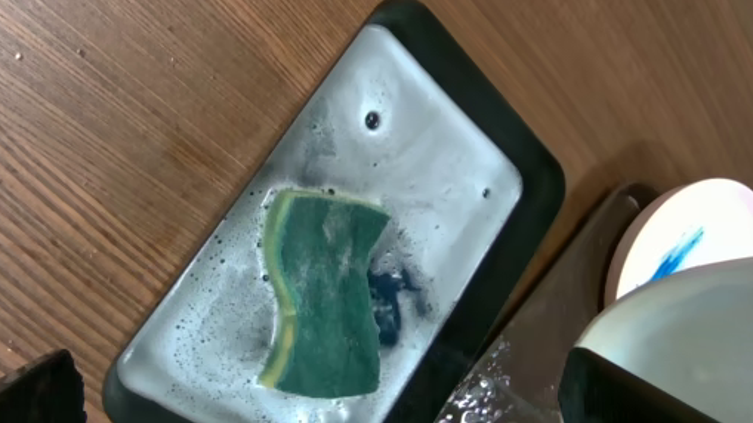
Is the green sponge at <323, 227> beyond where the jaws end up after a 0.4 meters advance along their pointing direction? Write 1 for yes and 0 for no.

0

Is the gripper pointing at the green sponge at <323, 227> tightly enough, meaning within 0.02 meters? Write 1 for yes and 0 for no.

0

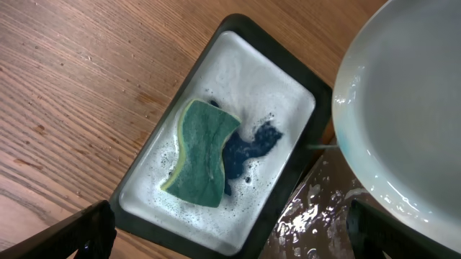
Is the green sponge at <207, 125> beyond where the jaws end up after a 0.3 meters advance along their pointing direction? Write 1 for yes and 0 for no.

0

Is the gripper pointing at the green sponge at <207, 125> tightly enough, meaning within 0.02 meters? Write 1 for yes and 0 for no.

0

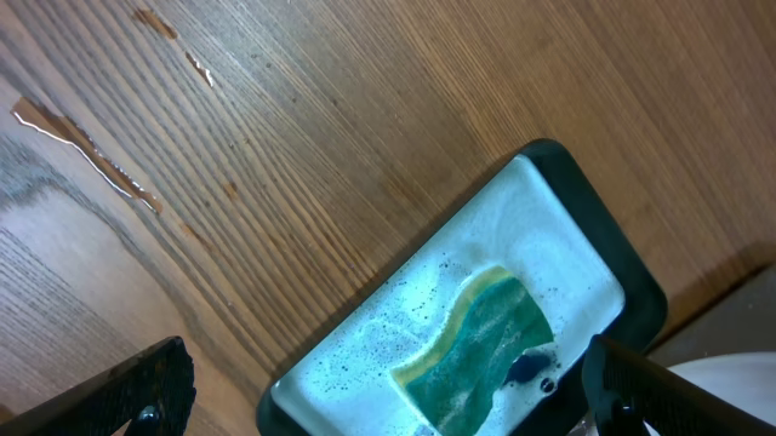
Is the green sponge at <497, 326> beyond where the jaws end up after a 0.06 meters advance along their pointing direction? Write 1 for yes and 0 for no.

1

